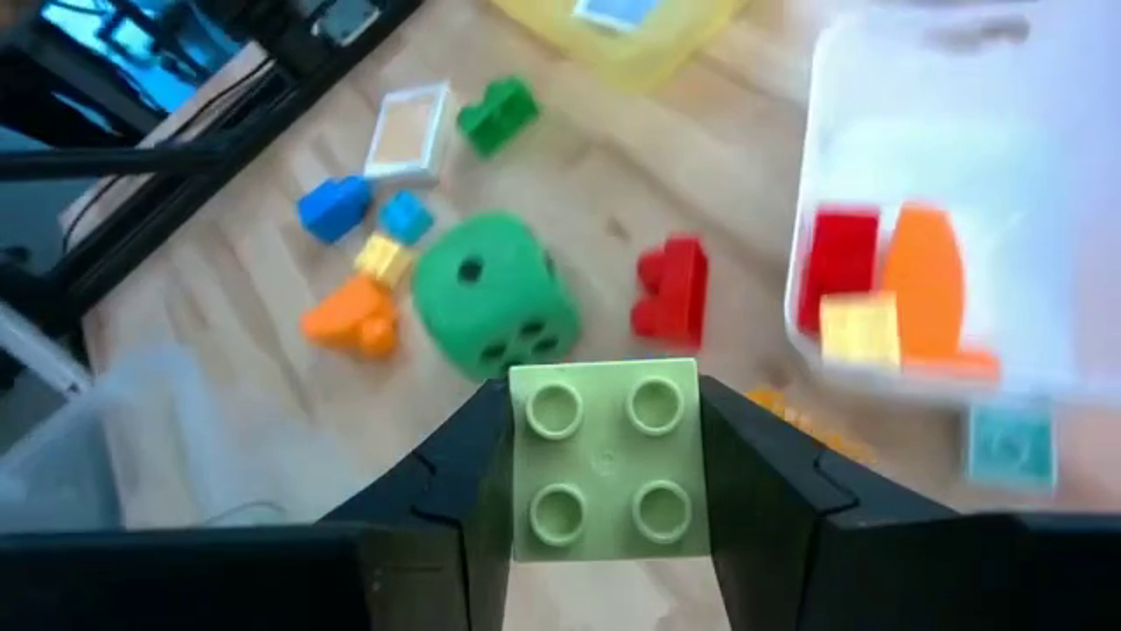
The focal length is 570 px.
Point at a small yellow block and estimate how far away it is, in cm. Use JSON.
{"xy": [859, 316], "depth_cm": 26.5}
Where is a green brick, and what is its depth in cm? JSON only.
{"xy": [493, 120], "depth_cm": 45.0}
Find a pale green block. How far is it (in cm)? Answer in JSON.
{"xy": [601, 461], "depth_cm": 9.1}
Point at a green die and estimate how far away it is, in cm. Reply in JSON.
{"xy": [493, 297], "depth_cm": 31.8}
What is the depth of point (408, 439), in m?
0.394
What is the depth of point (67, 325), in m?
0.573
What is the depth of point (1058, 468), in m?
0.263
